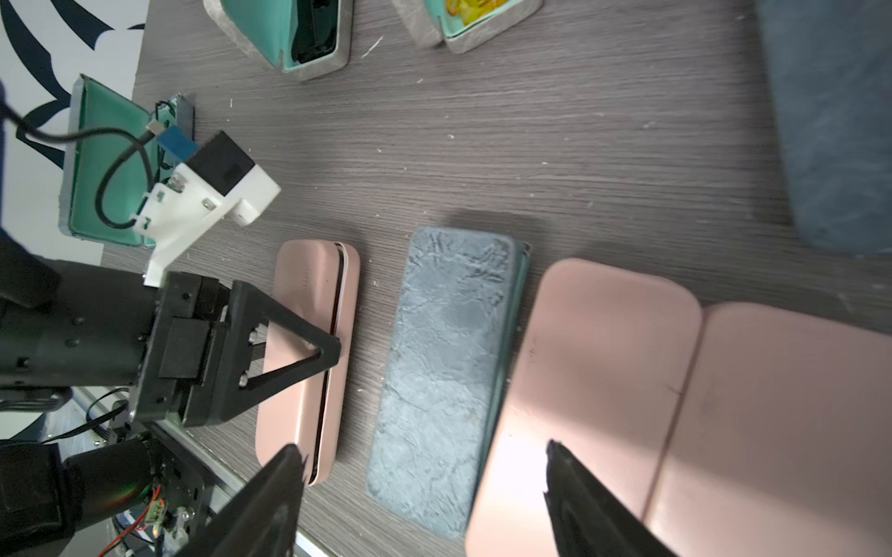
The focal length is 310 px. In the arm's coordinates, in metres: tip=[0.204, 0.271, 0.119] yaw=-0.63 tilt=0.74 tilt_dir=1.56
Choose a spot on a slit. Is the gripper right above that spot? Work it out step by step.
Slit: at (342, 289)
Spot straight below the gripper: (504, 401)
Offset right in the image ≈ -0.118 m
Offset up in the image ≈ 0.059 m
Image right, in the arm's axes = (cos(yaw), sin(yaw)) = (cos(-0.63), sin(-0.63)) = (0.808, -0.589)
Image up, in the arm's axes = (-sin(yaw), cos(yaw)) = (0.589, 0.808)
Move = offset right · image right + offset up · image up = -0.118 · (0.808, -0.589) + 0.059 · (0.589, 0.808) = (-0.061, 0.117) m
Goal = tip + move = (0.204, 0.271) + (-0.061, 0.117) = (0.143, 0.388) m
Distance to move = √((-0.061)² + 0.117²) = 0.132 m
Lined up (within 0.02 m)? 0.132 ≥ 0.02, so no
